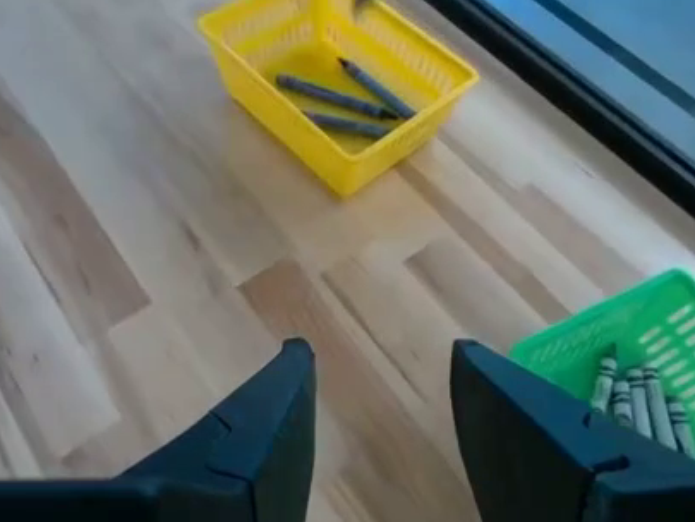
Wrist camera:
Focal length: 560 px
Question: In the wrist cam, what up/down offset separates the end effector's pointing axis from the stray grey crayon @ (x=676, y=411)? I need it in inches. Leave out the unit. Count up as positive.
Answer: -4.7

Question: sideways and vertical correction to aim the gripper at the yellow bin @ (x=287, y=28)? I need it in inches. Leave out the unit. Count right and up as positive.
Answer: [-1.9, +3.0]

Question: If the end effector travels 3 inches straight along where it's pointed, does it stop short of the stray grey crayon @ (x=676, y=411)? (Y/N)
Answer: Y

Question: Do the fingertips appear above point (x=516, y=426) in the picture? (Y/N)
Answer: Y

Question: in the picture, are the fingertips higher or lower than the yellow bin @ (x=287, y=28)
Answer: lower

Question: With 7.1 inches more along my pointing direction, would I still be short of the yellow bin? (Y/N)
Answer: Y

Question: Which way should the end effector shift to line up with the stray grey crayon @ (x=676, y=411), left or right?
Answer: right

